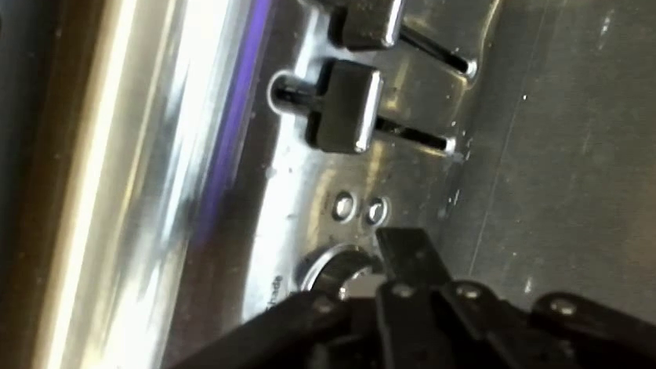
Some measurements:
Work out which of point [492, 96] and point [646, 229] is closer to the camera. Point [646, 229], it seems.
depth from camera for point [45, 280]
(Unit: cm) Looks like 16.0cm.
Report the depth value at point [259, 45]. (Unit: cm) 17.5cm.
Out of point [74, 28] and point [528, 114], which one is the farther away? I think point [528, 114].
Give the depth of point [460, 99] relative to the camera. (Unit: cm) Close to 25.5cm.
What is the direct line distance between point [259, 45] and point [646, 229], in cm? Looks like 18.4cm.
